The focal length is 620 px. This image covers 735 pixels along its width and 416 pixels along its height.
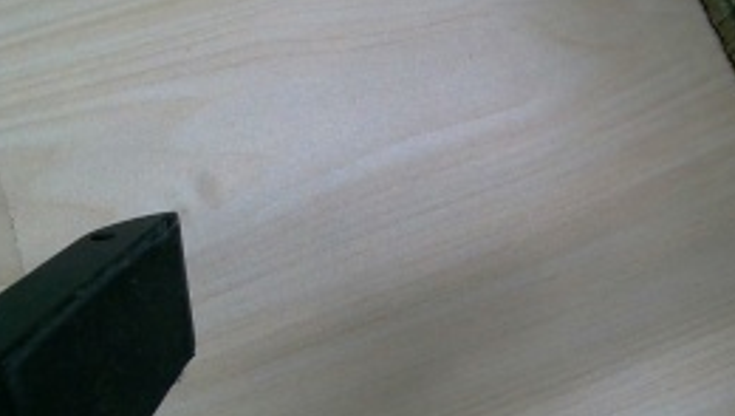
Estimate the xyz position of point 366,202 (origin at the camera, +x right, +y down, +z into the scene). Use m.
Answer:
(0.000, -0.001, 0.158)

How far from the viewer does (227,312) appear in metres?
0.15

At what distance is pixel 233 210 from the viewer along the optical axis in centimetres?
16.0

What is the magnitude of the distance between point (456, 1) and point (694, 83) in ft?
0.23

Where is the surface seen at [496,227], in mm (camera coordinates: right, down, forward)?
(33, 5, 155)

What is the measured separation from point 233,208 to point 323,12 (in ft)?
0.19

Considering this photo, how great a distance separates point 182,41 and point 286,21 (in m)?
0.03

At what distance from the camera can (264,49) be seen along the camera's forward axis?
0.17 m

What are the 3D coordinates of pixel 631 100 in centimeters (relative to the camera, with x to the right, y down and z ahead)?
(7.2, -2.9, 16.1)

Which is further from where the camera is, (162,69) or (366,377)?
(162,69)

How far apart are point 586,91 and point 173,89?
0.11m

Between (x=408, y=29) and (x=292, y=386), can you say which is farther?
(x=408, y=29)

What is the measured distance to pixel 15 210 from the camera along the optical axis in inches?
6.40

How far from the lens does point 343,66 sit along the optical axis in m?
0.17

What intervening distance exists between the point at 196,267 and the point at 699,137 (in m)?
0.14

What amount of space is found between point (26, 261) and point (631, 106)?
0.16m

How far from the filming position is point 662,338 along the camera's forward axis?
146mm

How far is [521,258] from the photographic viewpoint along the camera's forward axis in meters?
0.15

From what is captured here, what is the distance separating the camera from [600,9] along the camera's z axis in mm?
168

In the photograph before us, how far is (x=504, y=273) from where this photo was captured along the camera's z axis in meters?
0.15

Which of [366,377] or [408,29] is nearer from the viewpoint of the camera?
[366,377]
